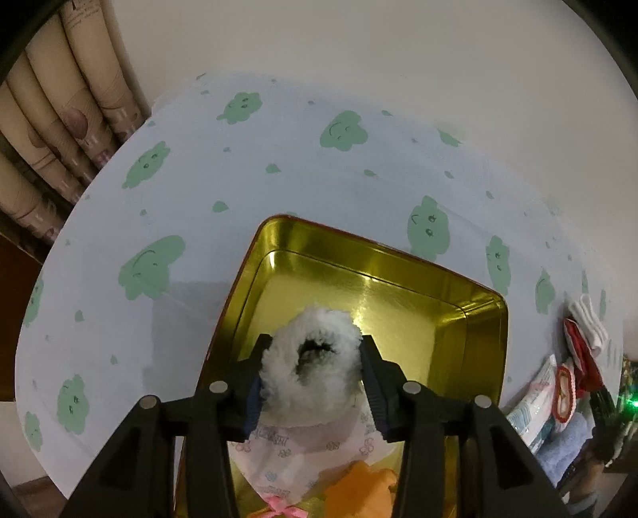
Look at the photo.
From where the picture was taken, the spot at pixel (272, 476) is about 11.9cm away.
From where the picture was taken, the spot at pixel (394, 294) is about 17.8cm away.
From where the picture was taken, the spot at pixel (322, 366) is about 10.3cm away.
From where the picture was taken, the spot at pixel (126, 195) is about 18.3cm away.
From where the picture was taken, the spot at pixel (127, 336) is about 14.4cm away.
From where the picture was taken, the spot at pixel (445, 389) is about 16.2cm away.
